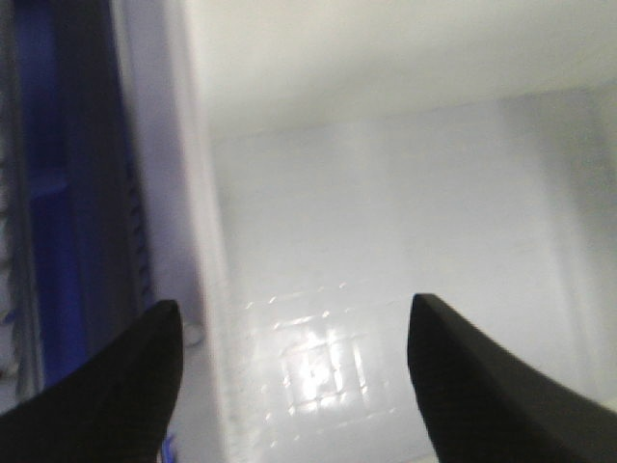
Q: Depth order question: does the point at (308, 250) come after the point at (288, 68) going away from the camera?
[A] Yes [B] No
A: A
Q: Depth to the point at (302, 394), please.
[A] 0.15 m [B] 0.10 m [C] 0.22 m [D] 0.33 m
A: D
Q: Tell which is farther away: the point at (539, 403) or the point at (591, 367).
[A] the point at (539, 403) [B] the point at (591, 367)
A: B
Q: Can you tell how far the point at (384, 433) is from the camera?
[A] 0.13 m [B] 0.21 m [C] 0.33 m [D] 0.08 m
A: C
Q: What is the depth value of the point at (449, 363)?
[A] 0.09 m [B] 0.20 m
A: A
